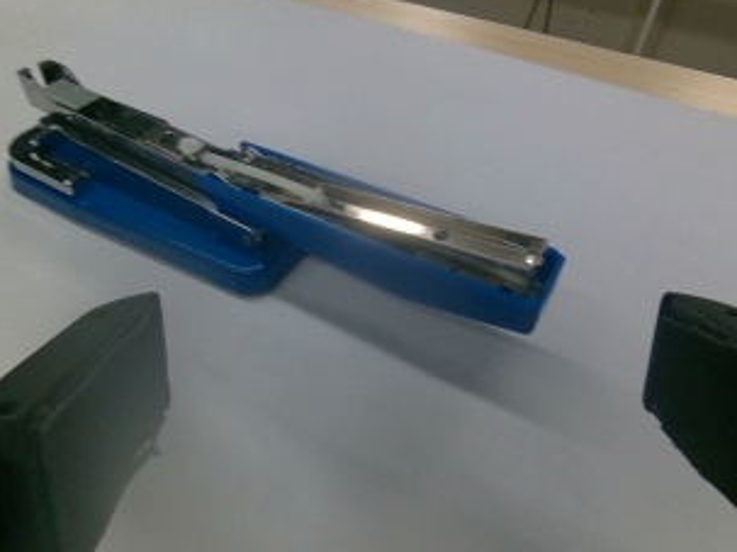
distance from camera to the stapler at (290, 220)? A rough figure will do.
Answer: 6 in
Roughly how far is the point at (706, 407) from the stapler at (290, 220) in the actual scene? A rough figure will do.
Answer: 5 in
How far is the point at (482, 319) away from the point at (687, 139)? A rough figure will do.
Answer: 7 in
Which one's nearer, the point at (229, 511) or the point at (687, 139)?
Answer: The point at (229, 511)
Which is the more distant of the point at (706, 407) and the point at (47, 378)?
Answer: The point at (706, 407)
